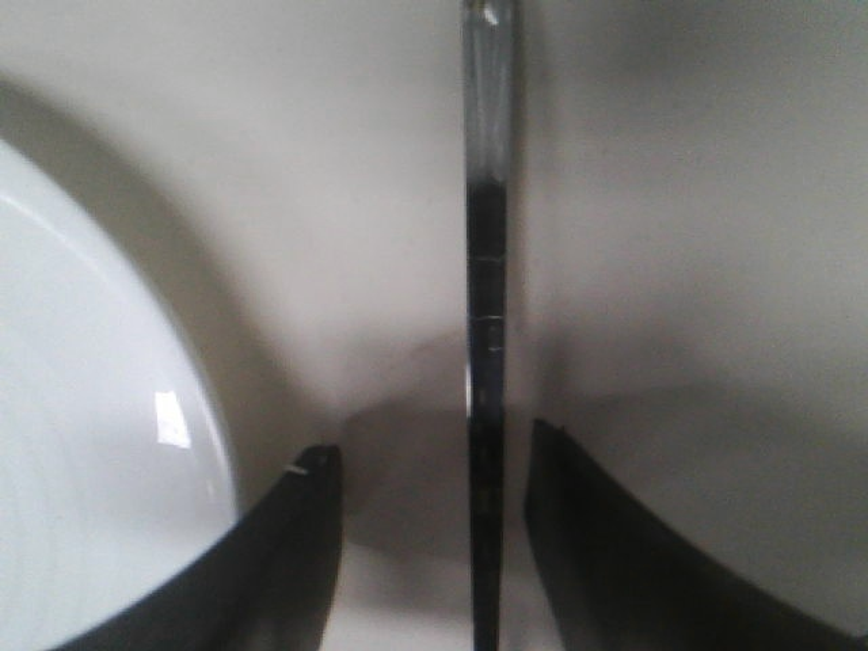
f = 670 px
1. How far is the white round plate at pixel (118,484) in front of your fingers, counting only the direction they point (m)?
0.010
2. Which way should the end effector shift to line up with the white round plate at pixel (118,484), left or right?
left
